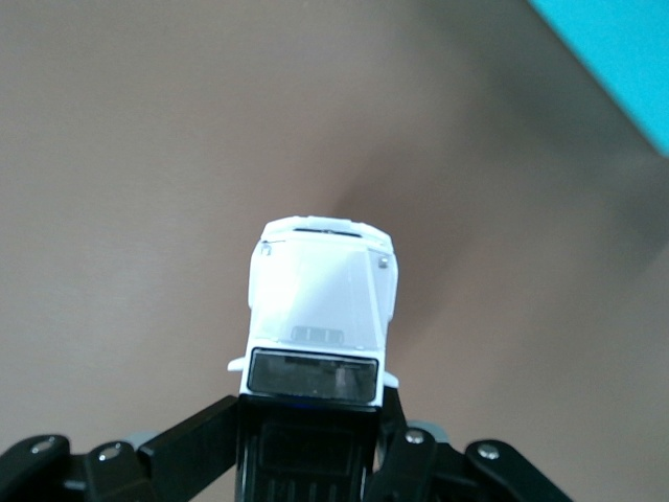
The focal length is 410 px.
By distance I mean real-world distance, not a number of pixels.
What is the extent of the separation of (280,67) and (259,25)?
27mm

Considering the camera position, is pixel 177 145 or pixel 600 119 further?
pixel 600 119

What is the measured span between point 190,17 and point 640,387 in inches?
16.31

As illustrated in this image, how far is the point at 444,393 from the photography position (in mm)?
296

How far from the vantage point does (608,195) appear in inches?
11.28

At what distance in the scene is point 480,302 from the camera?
11.34 inches

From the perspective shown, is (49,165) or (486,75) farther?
(486,75)

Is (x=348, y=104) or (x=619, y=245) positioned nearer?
(x=348, y=104)

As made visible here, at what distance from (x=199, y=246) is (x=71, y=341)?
10.4 centimetres

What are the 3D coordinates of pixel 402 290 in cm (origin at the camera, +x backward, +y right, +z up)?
(-28.0, 4.6, -2.6)

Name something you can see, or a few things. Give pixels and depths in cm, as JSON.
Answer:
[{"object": "jeep", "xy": [319, 298], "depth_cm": 13.6}]

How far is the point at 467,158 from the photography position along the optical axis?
0.890 feet

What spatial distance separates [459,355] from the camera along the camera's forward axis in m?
0.292

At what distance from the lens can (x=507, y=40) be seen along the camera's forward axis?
0.860 ft

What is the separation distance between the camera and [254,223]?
0.262 metres

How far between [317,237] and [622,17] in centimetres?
27.7

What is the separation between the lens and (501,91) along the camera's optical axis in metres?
0.267

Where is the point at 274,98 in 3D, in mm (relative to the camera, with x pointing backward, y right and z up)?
(-252, -39, 96)
